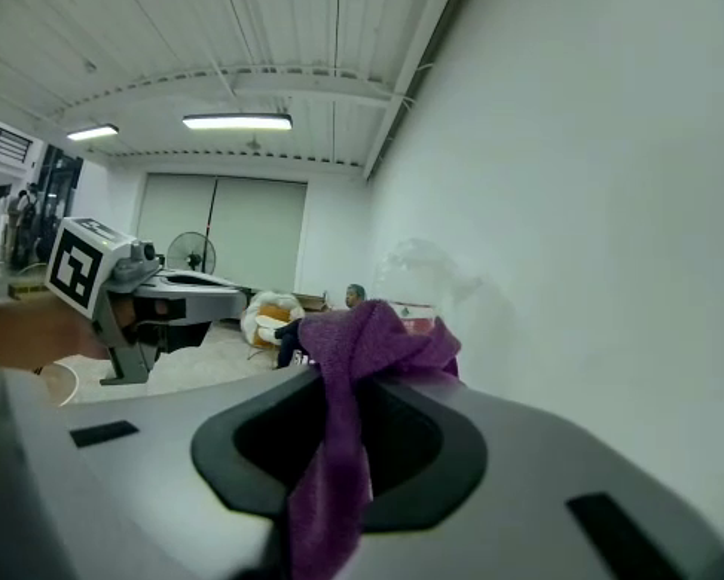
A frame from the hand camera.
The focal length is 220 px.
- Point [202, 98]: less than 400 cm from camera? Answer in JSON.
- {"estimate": true}
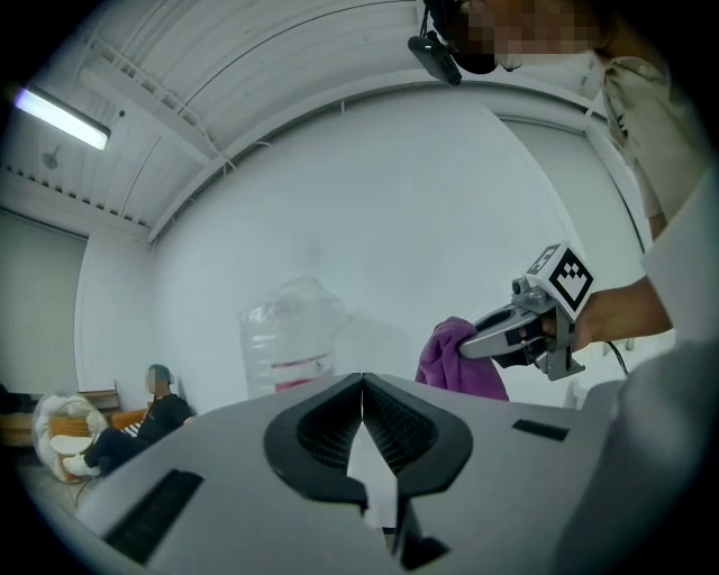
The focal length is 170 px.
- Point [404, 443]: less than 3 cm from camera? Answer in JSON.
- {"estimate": false}
